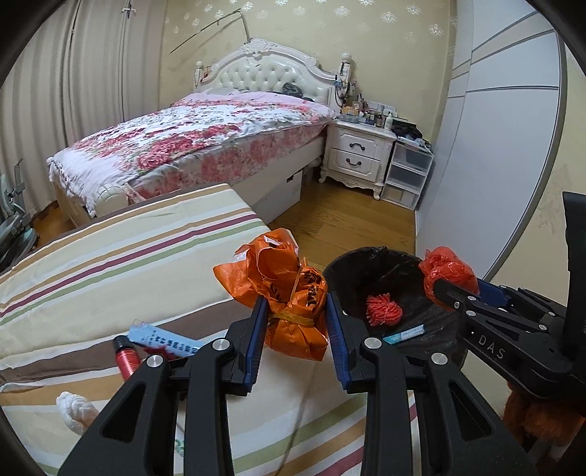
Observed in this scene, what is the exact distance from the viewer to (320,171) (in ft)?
6.016

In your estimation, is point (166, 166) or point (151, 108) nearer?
point (166, 166)

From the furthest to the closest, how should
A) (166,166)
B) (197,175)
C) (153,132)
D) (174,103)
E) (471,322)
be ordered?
(174,103) > (153,132) > (197,175) > (166,166) > (471,322)

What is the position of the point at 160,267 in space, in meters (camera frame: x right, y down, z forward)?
(-0.161, 0.026, 0.231)

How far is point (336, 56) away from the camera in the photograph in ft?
4.890

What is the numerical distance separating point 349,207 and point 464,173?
0.954m

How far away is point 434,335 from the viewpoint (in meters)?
0.320

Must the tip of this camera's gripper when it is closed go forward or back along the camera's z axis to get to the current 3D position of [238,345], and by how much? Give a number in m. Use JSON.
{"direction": "back", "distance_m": 0.054}

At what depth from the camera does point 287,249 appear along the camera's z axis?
122 millimetres

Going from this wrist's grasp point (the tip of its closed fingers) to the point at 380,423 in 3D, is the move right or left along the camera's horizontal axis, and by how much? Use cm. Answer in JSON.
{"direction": "right", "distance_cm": 2.1}

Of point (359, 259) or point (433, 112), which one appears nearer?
point (359, 259)

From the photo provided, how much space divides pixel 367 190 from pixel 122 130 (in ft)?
6.345

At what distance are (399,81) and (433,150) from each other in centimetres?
70.3

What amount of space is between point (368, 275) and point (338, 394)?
11.59 inches

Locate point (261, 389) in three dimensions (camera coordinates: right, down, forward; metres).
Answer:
(-0.027, 0.112, 0.148)

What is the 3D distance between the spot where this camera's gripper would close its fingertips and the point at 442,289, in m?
0.121

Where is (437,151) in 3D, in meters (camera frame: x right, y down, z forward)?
(1.093, -0.729, 1.374)

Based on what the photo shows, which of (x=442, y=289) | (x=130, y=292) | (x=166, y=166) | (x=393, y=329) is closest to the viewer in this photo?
(x=442, y=289)

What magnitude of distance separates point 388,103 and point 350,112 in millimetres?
387

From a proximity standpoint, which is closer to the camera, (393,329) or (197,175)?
(393,329)

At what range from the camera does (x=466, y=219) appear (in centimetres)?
64.0

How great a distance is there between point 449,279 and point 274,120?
1085 millimetres

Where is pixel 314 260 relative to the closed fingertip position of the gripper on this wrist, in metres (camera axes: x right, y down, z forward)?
(0.094, 0.043, 1.043)

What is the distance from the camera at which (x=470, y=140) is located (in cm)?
69.1

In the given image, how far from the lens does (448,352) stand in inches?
10.56

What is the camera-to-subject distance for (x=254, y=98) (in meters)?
1.589

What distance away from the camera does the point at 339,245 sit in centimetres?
128.4
